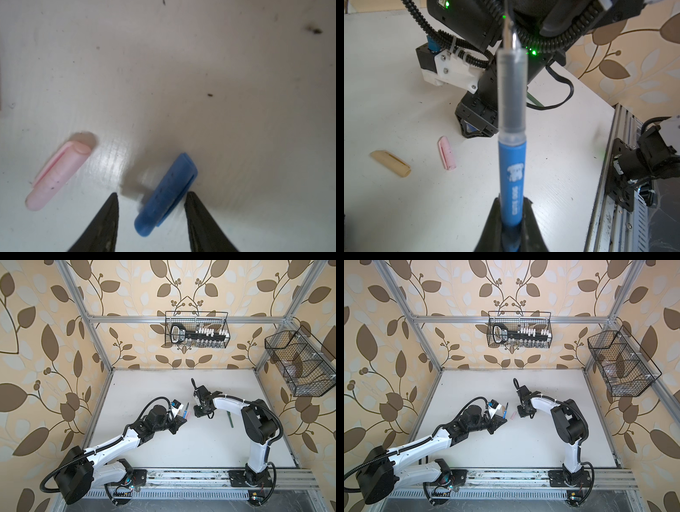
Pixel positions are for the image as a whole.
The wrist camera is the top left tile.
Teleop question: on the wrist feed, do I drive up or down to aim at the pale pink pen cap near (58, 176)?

up

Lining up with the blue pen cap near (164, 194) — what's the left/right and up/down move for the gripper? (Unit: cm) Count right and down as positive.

(0.9, -0.6)

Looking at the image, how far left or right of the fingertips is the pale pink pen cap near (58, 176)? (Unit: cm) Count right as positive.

-5.9

